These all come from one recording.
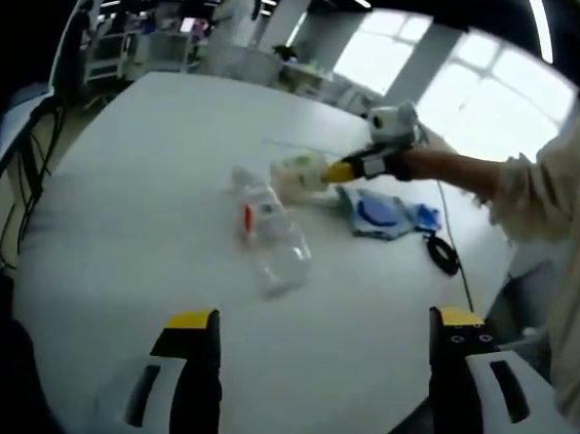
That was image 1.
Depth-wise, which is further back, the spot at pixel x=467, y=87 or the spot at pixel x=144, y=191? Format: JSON {"result": "spot at pixel x=467, y=87"}
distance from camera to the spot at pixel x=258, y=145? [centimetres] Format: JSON {"result_cm": 46}
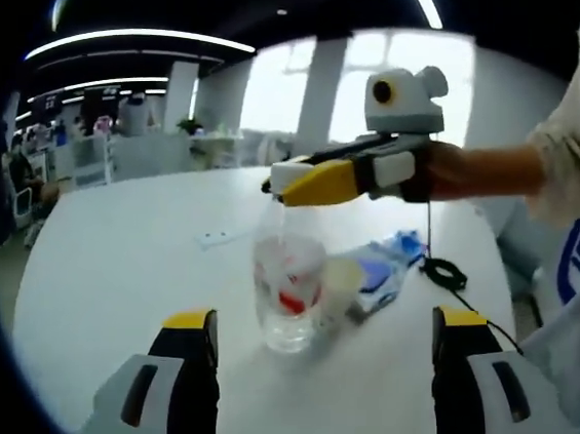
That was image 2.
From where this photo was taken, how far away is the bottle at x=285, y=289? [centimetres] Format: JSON {"result_cm": 15}
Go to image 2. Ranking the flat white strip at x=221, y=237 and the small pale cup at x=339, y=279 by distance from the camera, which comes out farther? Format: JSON {"result": "flat white strip"}
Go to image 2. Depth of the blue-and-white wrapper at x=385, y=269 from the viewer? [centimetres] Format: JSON {"result_cm": 37}
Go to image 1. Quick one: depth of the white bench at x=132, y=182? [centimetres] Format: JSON {"result_cm": 26}
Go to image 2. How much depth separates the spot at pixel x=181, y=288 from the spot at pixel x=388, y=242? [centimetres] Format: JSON {"result_cm": 17}
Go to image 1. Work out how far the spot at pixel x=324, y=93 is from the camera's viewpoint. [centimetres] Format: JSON {"result_cm": 262}
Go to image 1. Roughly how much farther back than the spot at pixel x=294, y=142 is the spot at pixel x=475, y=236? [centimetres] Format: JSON {"result_cm": 11}
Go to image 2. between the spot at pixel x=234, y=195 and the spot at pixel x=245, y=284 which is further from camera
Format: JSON {"result": "spot at pixel x=234, y=195"}
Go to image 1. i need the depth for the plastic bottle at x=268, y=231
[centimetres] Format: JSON {"result_cm": 24}
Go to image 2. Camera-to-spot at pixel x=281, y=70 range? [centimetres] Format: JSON {"result_cm": 321}
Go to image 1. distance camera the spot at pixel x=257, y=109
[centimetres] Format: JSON {"result_cm": 63}
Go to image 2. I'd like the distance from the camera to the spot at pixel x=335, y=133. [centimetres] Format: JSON {"result_cm": 276}
